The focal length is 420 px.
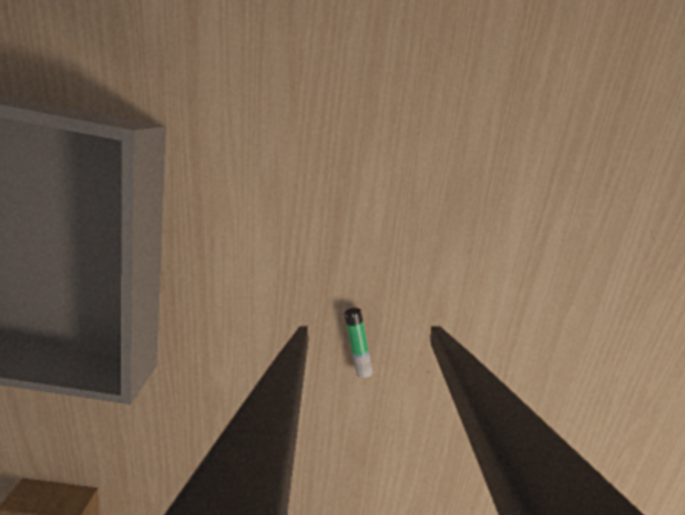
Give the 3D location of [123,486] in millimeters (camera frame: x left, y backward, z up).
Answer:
(159, -298, -166)

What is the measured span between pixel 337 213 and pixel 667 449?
0.285m

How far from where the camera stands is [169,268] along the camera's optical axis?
9.52 inches

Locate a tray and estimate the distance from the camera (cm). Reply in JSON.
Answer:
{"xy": [51, 246], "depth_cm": 23.3}

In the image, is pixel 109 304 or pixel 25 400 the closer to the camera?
pixel 109 304

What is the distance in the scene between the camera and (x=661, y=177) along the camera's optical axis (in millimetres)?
229

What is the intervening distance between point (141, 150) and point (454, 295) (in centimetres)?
18.2

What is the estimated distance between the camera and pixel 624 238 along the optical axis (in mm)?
240

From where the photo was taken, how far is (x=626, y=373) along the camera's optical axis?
27.1 cm

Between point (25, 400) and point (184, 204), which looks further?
point (25, 400)

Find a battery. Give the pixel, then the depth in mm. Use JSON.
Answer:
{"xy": [357, 342], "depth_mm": 248}

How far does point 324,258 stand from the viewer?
0.241 metres

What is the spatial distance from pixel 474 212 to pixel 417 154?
0.149 feet

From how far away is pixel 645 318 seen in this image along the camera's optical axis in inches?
10.15

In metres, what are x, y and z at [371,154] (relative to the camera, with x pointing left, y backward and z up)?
(-0.015, -0.222, 0.054)

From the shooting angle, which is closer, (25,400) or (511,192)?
(511,192)

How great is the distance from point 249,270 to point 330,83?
0.359 feet

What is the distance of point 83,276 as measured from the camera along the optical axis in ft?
0.785

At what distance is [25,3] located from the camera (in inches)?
7.75
